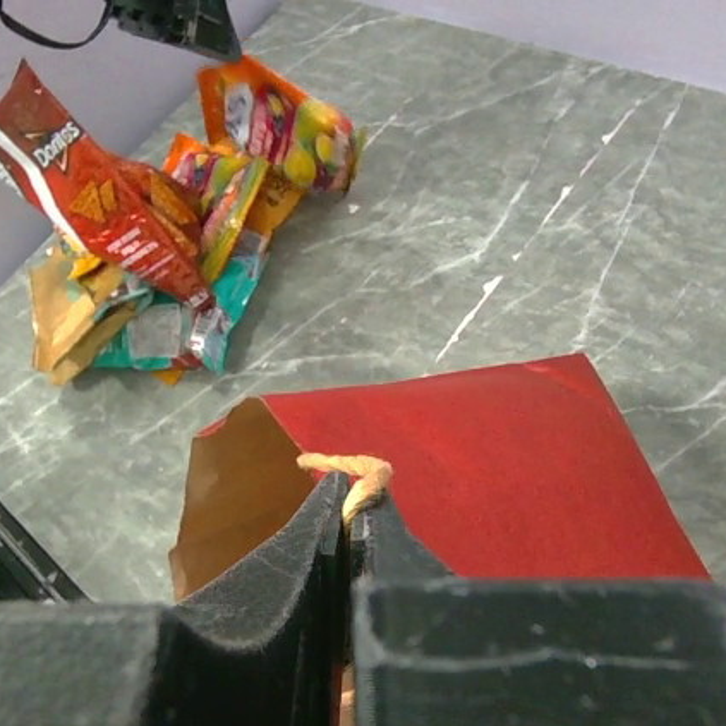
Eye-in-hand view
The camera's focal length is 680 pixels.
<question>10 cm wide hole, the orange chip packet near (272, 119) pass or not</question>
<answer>Yes.</answer>
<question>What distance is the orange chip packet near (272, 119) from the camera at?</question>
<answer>61.1 cm.</answer>
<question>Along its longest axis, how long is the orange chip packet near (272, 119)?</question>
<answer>15.9 cm.</answer>
